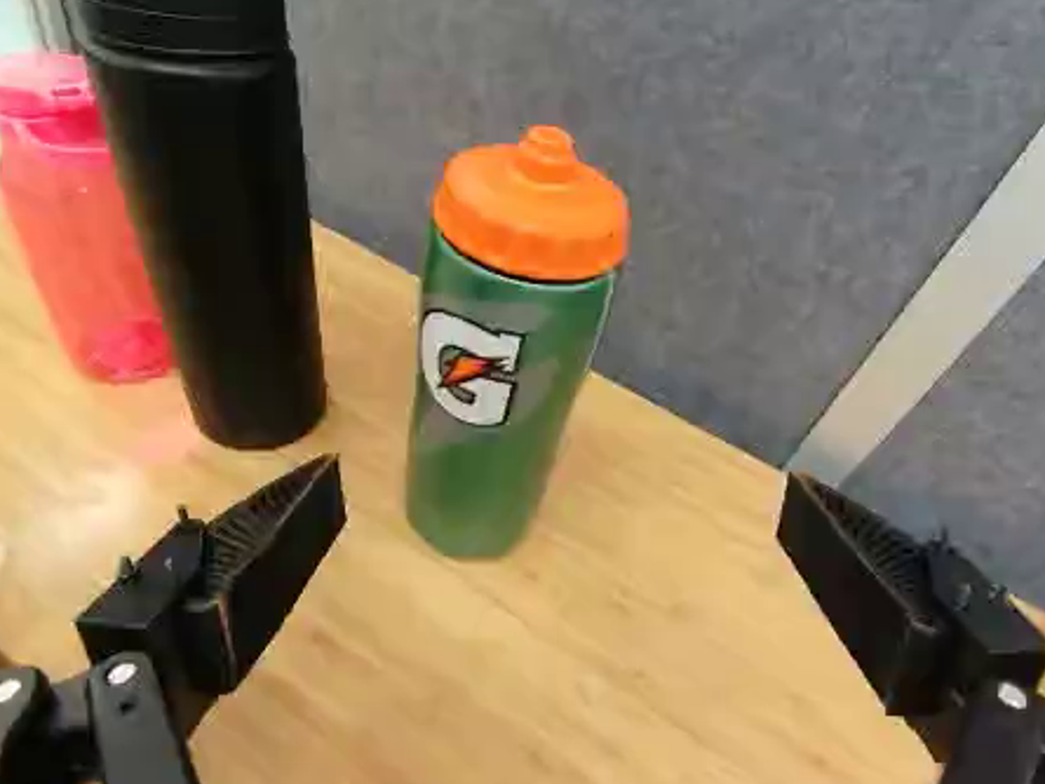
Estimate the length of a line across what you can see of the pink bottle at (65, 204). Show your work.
Real span ≈ 17.4 cm
Edges: (20, 54), (119, 382)
Span in pixels = √((119 - 20)² + (382 - 54)²) = 343 px
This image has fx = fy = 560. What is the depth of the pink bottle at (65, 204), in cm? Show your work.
Depth = focal length · real span / span in pixels = 560 · 17.4 / 343 = 28.4 cm
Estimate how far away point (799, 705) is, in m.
0.282
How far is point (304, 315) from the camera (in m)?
0.288
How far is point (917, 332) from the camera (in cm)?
34.0
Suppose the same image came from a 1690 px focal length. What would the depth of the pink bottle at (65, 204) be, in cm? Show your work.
Depth = focal length · real span / span in pixels = 1690 · 17.4 / 343 = 85.7 cm
